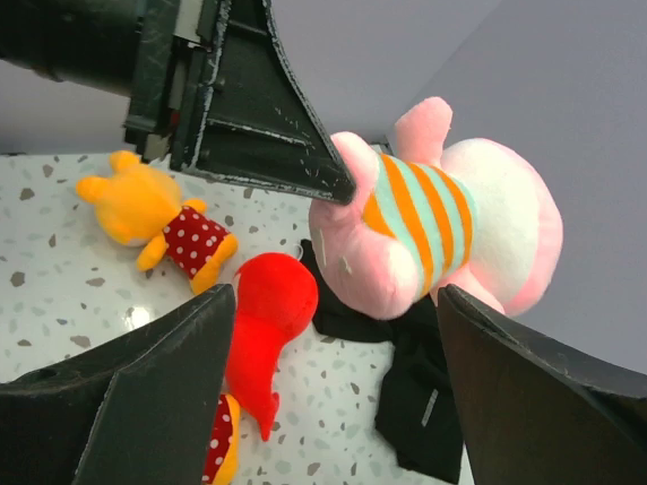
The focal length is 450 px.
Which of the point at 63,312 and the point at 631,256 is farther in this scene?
the point at 631,256

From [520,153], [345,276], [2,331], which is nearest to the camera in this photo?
[345,276]

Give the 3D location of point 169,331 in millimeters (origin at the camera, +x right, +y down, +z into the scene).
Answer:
(-34, 20, 100)

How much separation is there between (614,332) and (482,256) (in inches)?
20.11

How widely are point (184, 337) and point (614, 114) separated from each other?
0.674 metres

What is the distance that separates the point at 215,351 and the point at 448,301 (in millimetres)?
69

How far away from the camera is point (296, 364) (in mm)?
620

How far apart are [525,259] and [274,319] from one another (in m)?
0.357

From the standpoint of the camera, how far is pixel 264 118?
19.7 cm

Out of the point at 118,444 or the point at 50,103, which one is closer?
the point at 118,444

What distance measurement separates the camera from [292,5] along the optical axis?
584 mm

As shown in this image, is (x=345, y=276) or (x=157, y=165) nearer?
(x=345, y=276)

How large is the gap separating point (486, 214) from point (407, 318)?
445mm

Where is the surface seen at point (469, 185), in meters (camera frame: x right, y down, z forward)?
(0.084, -0.032, 0.251)

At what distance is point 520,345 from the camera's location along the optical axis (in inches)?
3.48

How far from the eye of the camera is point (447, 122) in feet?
0.842

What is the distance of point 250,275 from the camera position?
555 millimetres

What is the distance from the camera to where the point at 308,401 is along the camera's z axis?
0.602 metres

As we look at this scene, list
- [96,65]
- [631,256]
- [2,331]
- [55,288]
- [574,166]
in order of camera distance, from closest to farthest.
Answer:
[96,65], [2,331], [55,288], [631,256], [574,166]

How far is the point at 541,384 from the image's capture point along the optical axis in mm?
72

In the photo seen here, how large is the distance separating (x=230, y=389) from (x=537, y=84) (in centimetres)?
62.2

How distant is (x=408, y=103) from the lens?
2.923 feet

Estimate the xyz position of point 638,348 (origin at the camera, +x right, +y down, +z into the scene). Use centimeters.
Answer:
(43.8, 14.8, 59.9)
